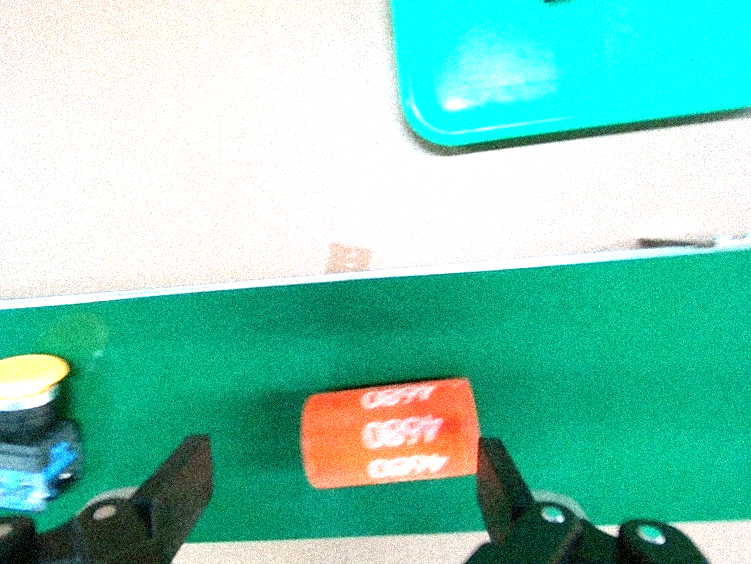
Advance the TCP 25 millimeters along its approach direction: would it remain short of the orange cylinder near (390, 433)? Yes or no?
yes

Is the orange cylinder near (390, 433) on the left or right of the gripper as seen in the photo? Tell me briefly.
Right, I think.

